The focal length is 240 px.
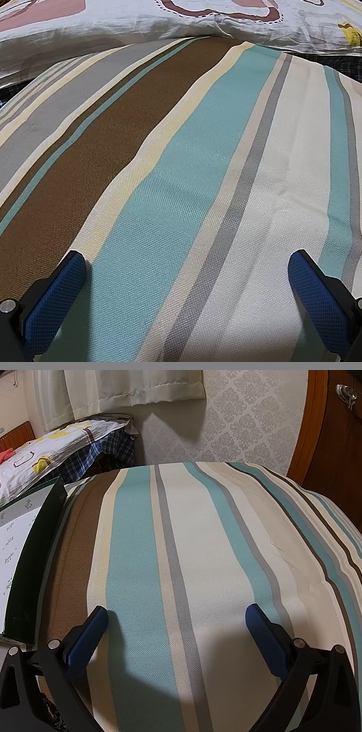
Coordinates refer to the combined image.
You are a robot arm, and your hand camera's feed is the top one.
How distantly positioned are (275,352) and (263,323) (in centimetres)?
1.6

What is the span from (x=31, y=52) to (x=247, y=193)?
0.334m

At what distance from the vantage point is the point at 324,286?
0.074 m

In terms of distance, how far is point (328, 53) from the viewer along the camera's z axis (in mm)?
411

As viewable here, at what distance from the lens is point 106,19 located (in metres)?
0.283

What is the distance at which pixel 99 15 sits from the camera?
285 mm

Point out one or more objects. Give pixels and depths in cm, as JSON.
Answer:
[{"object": "patterned quilt", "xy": [148, 9], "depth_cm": 31.1}]

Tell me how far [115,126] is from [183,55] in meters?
0.137

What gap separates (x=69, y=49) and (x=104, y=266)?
30.0 cm

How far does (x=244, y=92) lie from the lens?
19.9cm

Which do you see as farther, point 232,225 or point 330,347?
point 232,225

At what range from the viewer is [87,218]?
0.417 feet

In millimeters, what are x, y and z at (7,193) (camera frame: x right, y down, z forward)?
(-120, 8, 139)

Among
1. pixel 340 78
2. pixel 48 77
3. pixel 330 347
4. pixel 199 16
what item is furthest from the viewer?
pixel 199 16

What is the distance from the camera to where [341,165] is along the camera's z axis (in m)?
0.147

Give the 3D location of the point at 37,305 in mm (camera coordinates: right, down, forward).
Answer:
(-50, 43, 66)

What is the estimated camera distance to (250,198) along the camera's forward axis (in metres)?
0.131
